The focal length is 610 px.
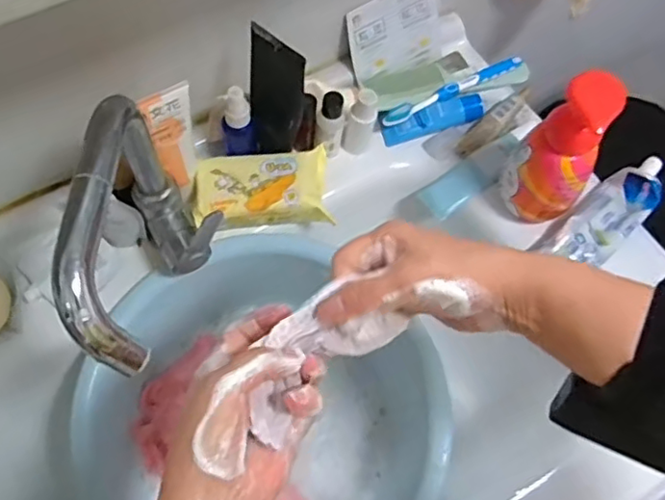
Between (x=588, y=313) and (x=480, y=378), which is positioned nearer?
(x=588, y=313)

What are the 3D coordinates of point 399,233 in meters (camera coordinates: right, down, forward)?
(0.041, -0.010, 0.374)

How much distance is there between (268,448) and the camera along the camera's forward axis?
0.345 m

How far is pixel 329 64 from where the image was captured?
2.142 ft

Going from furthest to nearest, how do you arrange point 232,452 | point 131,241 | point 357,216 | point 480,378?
1. point 480,378
2. point 357,216
3. point 131,241
4. point 232,452

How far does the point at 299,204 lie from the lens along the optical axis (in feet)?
1.848

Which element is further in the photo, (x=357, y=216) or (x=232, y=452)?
(x=357, y=216)

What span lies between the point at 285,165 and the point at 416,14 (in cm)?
22.5

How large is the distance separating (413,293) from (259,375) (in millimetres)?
99

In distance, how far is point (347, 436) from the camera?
60.7 cm

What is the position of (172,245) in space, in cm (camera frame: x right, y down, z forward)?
(-13.9, -0.4, 52.1)

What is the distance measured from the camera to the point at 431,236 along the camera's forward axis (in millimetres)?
368

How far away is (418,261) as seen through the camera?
35.7 centimetres

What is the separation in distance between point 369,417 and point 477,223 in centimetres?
22.5

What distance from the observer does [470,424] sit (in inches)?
28.24

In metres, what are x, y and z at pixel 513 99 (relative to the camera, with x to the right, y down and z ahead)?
(0.191, -0.159, 0.650)

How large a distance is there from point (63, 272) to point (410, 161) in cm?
40.4

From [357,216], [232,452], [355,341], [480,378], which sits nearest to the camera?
[232,452]

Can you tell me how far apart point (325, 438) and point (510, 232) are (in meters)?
0.277

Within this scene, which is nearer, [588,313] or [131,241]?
[588,313]

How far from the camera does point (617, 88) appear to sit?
1.568 ft

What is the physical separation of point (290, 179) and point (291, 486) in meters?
0.283

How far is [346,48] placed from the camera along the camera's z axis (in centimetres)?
62.7
